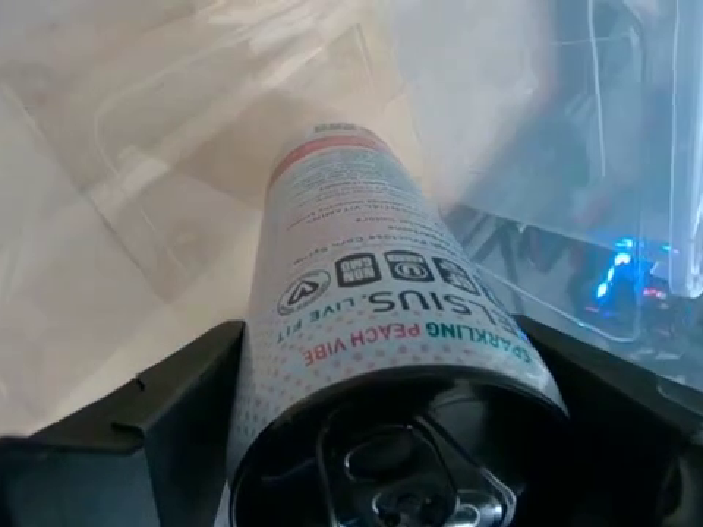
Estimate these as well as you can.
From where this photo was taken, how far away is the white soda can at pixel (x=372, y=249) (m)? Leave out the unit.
0.096
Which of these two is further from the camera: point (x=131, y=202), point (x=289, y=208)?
point (x=131, y=202)
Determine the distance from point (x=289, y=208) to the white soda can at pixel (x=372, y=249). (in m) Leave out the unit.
0.037
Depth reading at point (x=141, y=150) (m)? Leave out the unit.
0.174
